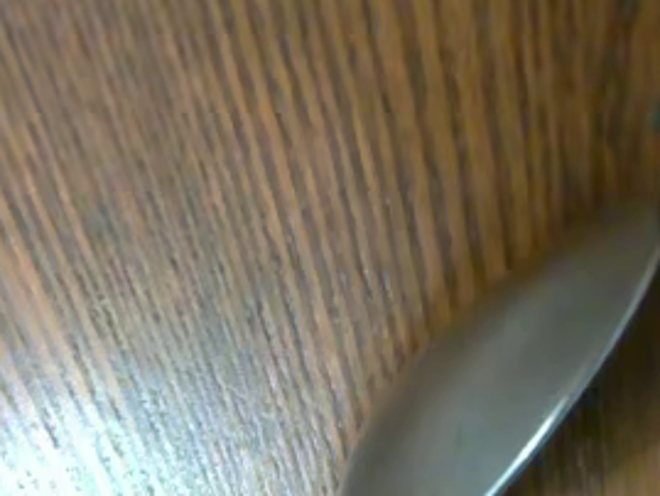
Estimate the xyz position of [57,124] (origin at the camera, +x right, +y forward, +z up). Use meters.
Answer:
(-0.024, 0.072, 0.011)

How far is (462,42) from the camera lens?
0.218 ft

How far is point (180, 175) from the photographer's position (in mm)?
73

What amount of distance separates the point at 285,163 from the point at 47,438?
42 millimetres

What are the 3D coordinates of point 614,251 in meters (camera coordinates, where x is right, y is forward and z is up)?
(0.025, 0.070, 0.000)

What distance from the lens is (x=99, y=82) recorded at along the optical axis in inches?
2.76

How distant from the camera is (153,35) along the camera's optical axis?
0.068m

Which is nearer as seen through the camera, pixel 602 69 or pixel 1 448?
pixel 602 69

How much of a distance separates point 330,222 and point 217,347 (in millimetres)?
18

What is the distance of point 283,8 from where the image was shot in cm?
6.6

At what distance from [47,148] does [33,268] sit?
0.041 ft

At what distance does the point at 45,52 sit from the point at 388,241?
33 millimetres

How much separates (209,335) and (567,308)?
0.035 metres

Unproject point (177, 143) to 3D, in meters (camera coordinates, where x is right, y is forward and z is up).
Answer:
(-0.013, 0.072, 0.009)

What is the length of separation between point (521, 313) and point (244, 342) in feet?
0.090

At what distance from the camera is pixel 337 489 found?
0.284ft

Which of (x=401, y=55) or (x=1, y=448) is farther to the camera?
(x=1, y=448)

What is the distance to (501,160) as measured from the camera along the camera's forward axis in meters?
0.070

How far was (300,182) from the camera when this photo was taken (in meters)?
0.072

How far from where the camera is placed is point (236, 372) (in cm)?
8.1
